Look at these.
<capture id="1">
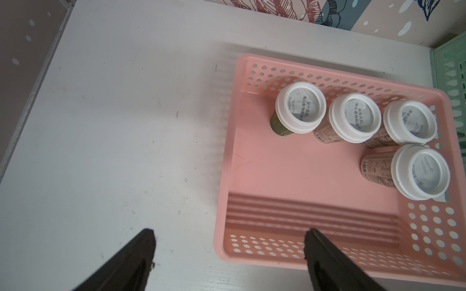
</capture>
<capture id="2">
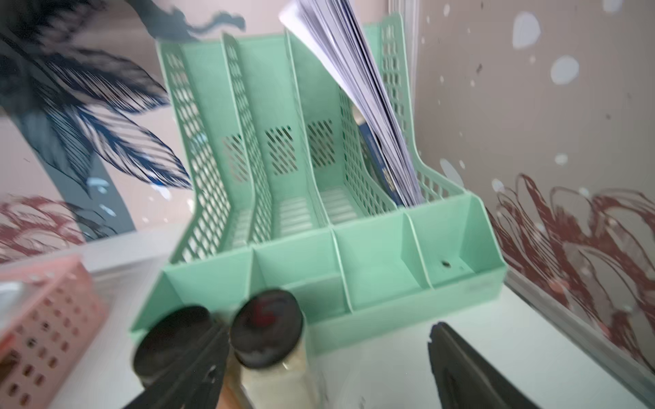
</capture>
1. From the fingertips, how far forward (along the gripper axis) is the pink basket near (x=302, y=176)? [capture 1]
Something like 172mm.
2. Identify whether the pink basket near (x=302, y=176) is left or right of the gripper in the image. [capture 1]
Right for the pink basket near (x=302, y=176).
